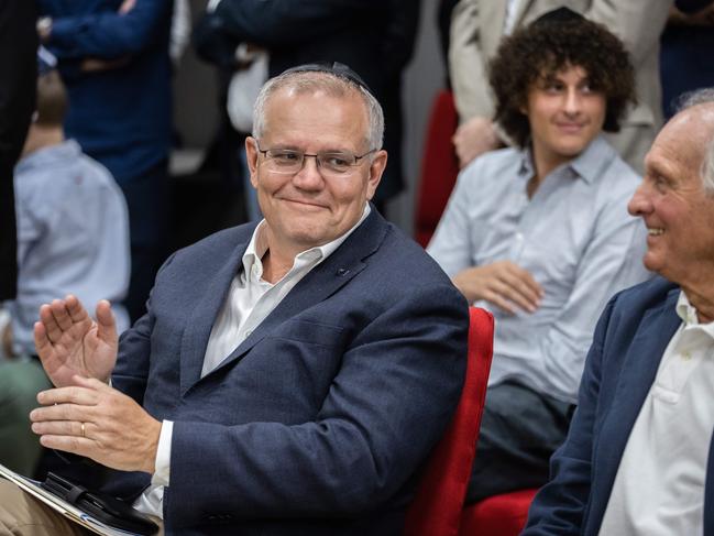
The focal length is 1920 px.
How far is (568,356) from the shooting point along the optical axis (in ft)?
13.9

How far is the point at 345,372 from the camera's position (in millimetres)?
3156

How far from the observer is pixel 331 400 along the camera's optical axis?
10.3 ft

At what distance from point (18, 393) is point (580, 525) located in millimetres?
1791

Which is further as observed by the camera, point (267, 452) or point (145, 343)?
point (145, 343)

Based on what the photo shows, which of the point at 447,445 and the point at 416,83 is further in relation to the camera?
the point at 416,83

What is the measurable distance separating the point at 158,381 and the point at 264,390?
1.11ft

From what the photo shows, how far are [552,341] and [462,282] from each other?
31cm

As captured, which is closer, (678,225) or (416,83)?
(678,225)

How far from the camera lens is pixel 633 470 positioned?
310 cm

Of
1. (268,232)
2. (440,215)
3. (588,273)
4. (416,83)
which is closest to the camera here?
(268,232)

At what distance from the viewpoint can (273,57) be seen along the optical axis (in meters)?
5.98

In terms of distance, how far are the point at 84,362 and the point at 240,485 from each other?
61 centimetres

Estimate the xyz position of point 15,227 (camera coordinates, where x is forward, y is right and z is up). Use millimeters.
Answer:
(5102, -908, 108)

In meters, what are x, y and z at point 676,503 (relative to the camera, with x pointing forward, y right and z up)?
(3.02, 0.50, -0.37)

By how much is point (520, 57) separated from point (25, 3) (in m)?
1.34

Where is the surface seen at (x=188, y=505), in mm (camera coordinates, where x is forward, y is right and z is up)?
(3079, -270, -382)

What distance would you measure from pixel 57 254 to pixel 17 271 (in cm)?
63

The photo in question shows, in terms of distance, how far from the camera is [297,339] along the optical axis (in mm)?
3221

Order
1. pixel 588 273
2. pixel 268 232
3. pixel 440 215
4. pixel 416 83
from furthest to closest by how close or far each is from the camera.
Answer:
pixel 416 83 → pixel 440 215 → pixel 588 273 → pixel 268 232

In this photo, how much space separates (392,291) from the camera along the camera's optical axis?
3.23 m

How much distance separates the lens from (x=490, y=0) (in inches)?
211

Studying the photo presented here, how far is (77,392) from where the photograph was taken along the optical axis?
3019 mm
